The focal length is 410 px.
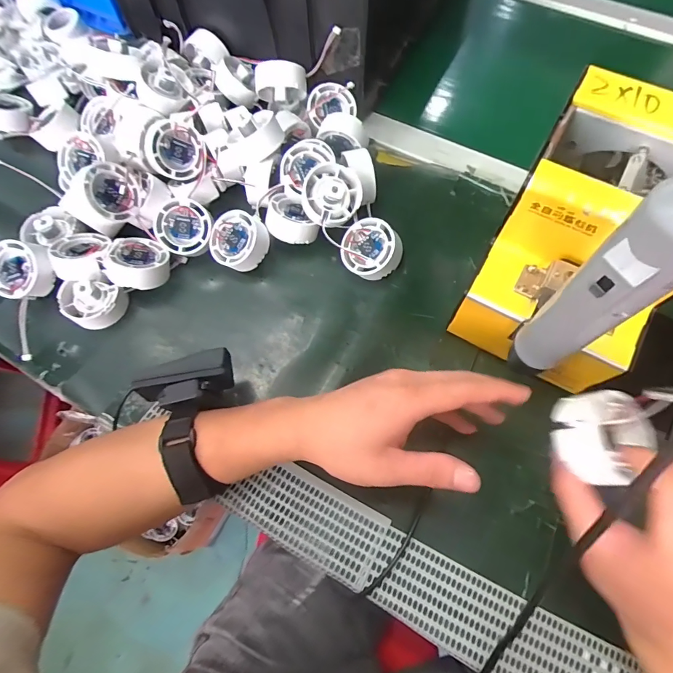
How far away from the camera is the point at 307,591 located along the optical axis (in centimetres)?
45.7

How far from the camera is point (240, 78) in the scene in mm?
470

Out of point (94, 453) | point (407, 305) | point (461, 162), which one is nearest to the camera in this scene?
point (94, 453)

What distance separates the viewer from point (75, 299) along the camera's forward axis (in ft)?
1.29

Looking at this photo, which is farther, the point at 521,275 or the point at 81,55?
the point at 81,55

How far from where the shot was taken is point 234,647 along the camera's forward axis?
1.383ft

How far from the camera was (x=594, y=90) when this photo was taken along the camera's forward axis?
0.952ft

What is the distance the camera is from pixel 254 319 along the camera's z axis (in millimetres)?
405

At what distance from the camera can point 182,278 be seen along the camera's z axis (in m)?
0.41

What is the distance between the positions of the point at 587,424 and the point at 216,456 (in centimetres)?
23.7

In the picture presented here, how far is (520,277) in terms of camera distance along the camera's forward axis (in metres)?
0.31

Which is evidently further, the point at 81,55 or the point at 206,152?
the point at 81,55

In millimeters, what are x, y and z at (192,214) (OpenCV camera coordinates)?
(-145, -123, 410)

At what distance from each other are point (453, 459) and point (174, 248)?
0.33m

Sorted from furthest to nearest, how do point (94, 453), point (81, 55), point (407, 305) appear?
1. point (81, 55)
2. point (407, 305)
3. point (94, 453)

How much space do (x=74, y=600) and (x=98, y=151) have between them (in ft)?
3.44

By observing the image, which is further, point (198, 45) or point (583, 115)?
point (198, 45)

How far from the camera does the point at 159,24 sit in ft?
1.65

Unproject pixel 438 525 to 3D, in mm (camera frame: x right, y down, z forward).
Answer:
(80, 149, 320)

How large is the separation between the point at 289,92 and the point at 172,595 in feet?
3.51

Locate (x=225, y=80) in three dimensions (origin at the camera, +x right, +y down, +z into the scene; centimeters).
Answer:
(-12.6, -29.1, 46.3)

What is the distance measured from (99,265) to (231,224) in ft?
0.44

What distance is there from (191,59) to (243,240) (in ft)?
0.91
